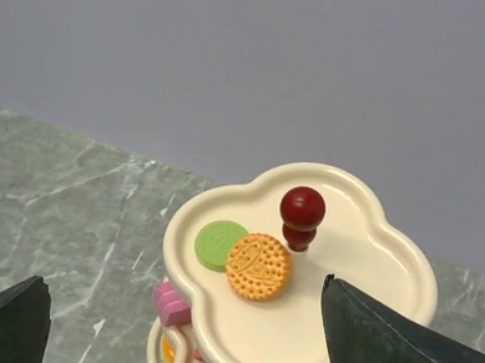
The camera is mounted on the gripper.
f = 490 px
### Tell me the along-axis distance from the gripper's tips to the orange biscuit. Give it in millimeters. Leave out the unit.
126

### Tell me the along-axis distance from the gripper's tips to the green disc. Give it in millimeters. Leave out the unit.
160

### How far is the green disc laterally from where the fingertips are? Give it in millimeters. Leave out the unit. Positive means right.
15

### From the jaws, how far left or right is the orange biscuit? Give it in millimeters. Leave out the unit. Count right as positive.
45

